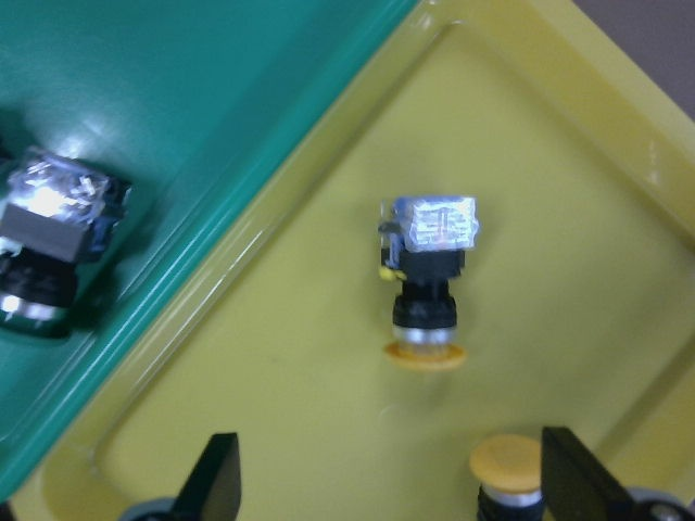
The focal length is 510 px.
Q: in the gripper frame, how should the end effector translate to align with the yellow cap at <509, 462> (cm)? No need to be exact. right by 6 and down by 4
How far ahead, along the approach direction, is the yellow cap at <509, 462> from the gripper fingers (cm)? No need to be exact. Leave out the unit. 7
